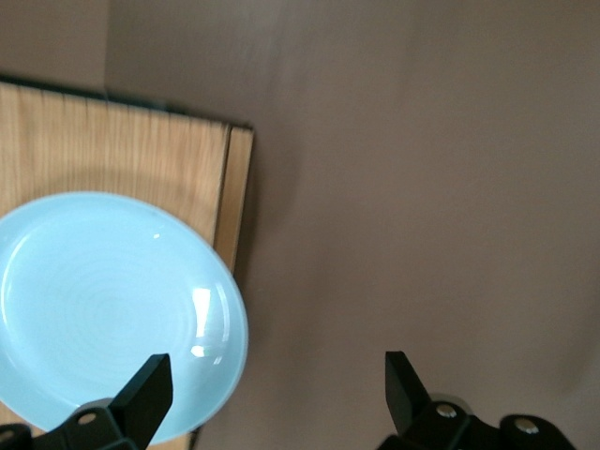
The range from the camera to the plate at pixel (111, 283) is 9.5 inches.
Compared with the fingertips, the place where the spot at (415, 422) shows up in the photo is lower.
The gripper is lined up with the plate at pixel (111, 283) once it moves 4.6 inches to the left and 0.5 inches up.
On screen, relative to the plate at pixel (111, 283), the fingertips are lower.
